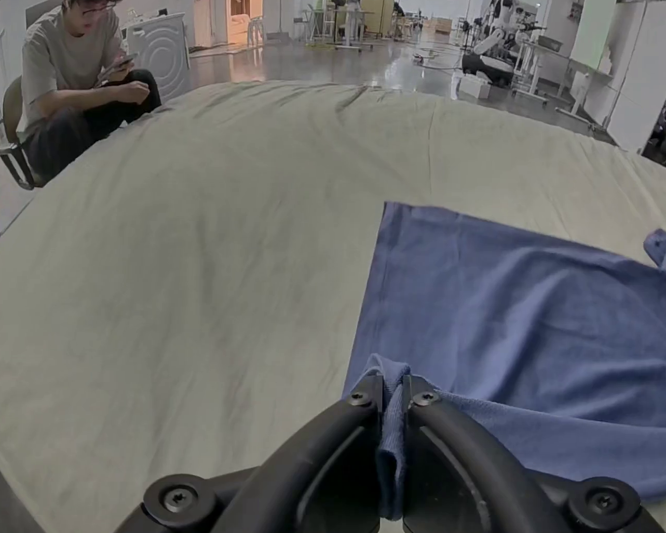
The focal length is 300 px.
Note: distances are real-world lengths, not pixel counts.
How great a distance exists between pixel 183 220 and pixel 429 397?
381 millimetres

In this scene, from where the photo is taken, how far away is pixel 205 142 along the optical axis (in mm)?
537

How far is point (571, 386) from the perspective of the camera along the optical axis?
0.196 m

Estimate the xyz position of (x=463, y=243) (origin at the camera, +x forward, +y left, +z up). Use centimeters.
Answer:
(33.0, -15.6, 2.8)

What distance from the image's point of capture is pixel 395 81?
110.13 inches

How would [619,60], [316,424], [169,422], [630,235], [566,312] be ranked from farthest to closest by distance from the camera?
[619,60]
[630,235]
[566,312]
[169,422]
[316,424]

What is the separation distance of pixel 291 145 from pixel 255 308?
346 mm

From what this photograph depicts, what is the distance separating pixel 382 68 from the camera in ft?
10.568

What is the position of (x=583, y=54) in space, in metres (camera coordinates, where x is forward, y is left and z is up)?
(2.052, -2.954, 2.671)

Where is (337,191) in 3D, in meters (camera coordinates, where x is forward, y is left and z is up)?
(0.403, -0.004, 0.104)

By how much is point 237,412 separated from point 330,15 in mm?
6421

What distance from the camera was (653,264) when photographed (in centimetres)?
28.7

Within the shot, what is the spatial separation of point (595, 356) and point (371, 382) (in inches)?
10.96

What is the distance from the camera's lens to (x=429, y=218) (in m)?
0.357

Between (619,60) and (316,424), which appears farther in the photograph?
(619,60)

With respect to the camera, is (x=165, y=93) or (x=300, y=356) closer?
(x=300, y=356)

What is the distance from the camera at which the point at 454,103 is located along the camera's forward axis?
2.394ft

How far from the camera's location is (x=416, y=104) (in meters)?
0.693

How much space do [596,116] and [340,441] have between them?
13.843 ft

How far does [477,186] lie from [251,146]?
40.6cm

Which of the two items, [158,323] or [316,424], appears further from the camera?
[158,323]

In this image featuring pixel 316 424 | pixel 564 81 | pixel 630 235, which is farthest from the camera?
pixel 564 81

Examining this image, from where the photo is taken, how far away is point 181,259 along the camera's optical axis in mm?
323
